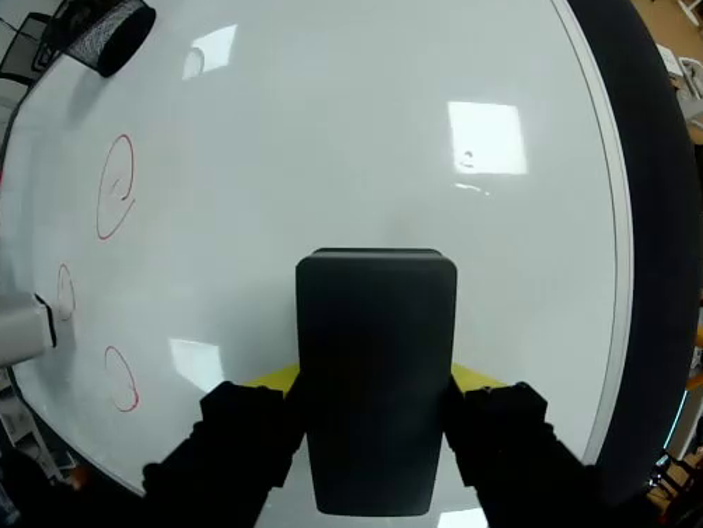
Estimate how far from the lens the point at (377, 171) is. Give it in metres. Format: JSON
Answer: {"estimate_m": 0.136}
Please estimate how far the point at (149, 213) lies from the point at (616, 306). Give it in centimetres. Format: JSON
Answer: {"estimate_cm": 29.4}
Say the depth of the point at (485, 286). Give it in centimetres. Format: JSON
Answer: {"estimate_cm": 13.1}
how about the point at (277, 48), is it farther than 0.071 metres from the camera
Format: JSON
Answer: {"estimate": true}
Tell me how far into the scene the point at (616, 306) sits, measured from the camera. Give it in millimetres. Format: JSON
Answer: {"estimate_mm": 120}
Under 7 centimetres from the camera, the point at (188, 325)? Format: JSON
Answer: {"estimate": false}
